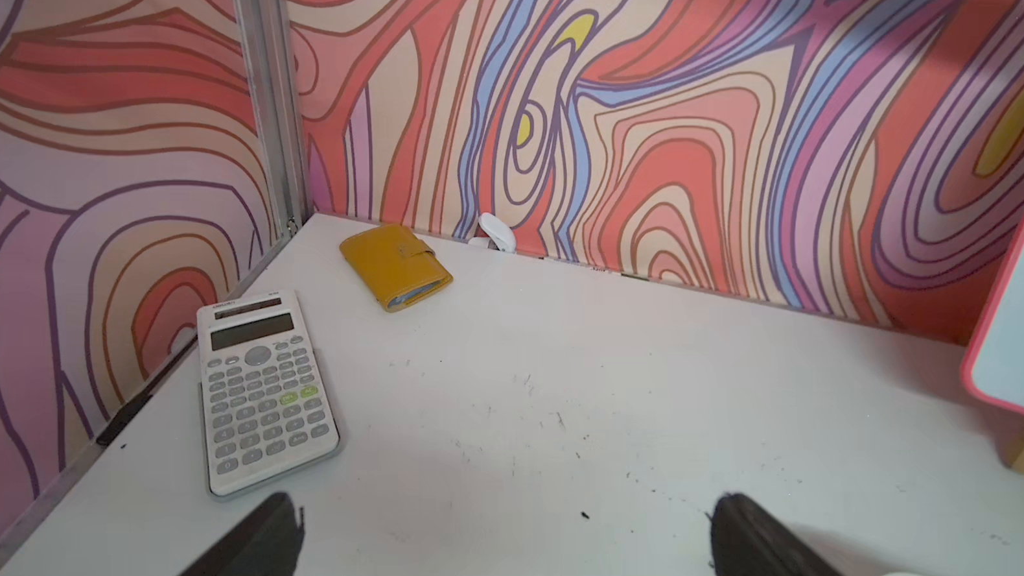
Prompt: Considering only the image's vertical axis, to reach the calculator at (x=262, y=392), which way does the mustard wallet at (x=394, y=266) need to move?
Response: down

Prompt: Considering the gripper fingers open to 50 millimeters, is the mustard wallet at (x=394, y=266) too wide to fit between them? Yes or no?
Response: yes

